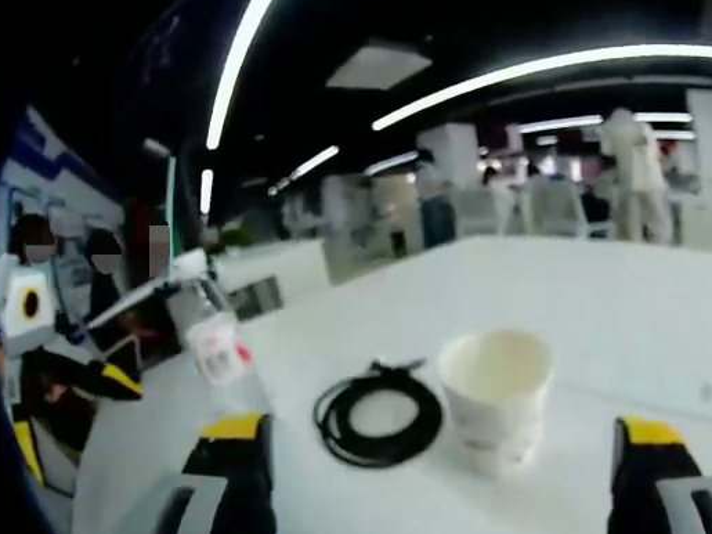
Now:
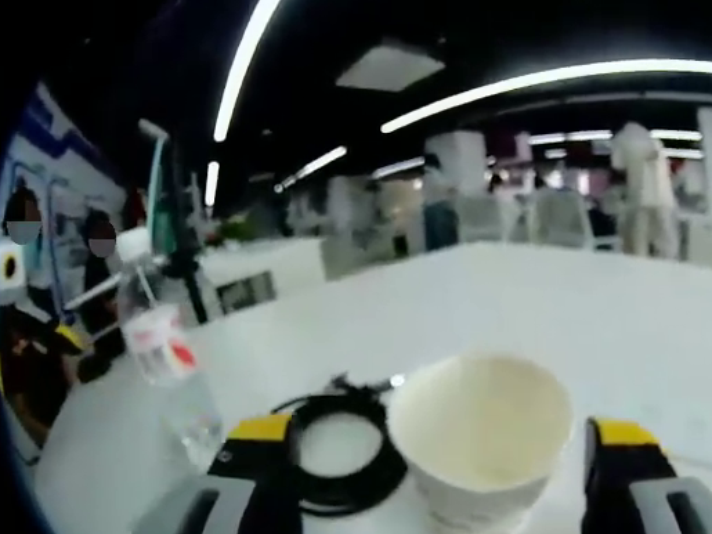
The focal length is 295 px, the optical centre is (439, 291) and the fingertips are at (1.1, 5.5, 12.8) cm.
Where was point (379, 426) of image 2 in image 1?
[414, 396]
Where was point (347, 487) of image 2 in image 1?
[394, 444]
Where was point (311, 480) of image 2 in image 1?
[363, 441]
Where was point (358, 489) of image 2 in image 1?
[401, 445]
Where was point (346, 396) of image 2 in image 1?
[380, 377]
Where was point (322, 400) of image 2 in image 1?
[362, 382]
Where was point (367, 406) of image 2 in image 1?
[401, 382]
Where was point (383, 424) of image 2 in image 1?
[420, 392]
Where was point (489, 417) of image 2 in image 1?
[500, 376]
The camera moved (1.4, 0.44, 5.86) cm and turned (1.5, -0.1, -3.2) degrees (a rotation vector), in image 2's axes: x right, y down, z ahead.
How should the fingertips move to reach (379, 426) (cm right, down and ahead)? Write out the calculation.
Same point in image 1: (414, 396)
Lens distortion: too large to triangulate
Estimated depth: about 18.8 cm
Right of the camera: about -4.2 cm
Down from the camera: about 9.5 cm
From the fingertips = (right, down, depth) - fingertips = (-4.2, 9.5, 18.8) - (1.1, 5.5, 12.8) = (-5.3, 4.0, 6.0) cm
Would closing now pinch that exact spot? no
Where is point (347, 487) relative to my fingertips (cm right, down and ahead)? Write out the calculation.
Same point in image 1: (394, 444)
Lens distortion: too large to triangulate
Estimated depth: about 13.3 cm
Right of the camera: about -5.2 cm
Down from the camera: about 11.1 cm
From the fingertips = (right, down, depth) - fingertips = (-5.2, 11.1, 13.3) - (1.1, 5.5, 12.8) = (-6.3, 5.6, 0.5) cm
Would closing now pinch that exact spot? no
